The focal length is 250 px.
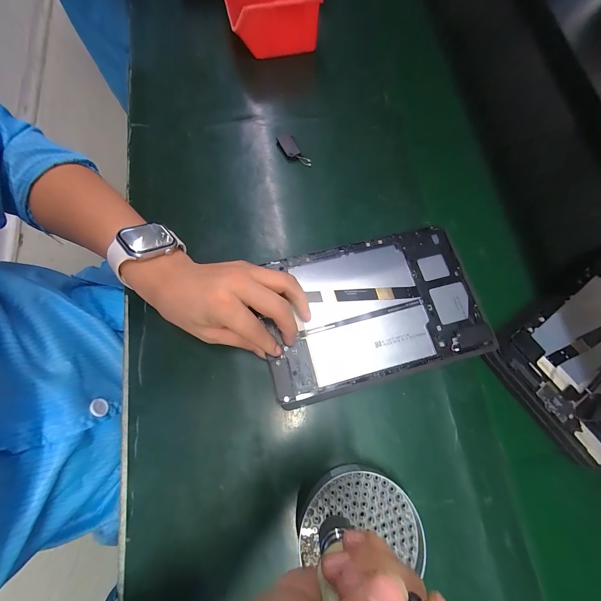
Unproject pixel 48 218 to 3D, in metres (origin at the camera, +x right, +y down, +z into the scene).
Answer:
(-0.255, -0.083, 0.255)

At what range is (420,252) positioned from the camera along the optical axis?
298mm

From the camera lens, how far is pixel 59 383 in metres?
0.25

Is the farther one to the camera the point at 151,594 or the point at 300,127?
the point at 300,127

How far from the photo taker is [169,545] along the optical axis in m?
0.24

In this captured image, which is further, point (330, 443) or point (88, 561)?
point (88, 561)

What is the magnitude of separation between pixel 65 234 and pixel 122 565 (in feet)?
1.08

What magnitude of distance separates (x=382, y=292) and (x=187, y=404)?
9.72 inches

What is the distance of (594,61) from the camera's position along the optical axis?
27.86 inches

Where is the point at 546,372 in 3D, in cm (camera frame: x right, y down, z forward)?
(26.9, 7.9, 27.5)

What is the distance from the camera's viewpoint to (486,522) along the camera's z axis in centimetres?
25.5

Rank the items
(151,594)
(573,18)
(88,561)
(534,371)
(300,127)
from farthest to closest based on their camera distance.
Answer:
1. (573,18)
2. (88,561)
3. (300,127)
4. (534,371)
5. (151,594)

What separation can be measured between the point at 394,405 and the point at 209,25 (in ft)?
1.95

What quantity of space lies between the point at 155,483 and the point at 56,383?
13.9cm

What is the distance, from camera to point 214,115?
14.59 inches

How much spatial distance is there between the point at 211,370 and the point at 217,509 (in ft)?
0.44

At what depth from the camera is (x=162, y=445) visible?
26.0cm

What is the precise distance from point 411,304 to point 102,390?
0.36 m

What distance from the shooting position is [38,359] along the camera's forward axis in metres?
0.26

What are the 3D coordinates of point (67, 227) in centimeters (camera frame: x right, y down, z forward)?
(-24.1, -7.5, 26.1)

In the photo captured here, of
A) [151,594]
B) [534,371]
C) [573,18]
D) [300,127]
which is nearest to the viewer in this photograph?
[151,594]

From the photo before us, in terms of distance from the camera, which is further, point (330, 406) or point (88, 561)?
point (88, 561)

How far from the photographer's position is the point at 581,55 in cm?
71.3
